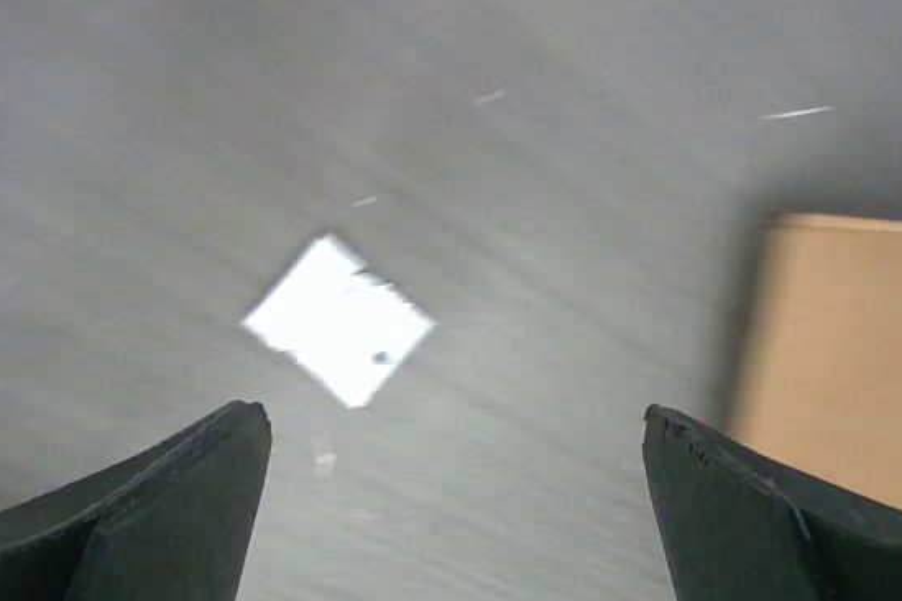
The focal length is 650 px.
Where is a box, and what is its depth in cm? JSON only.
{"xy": [871, 330], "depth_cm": 33.8}
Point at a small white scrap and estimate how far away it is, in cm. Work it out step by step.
Pixel: (331, 314)
Endpoints: (283, 276), (394, 371)
Size in pixels = √((394 − 283)² + (371 − 276)²) = 146 px
Real size ≈ 6.8 cm
Distance = focal length × real size / size in pixels = 650 × 6.8 / 146 = 30.3 cm
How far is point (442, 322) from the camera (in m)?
0.31
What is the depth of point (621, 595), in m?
0.38
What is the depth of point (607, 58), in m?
0.29
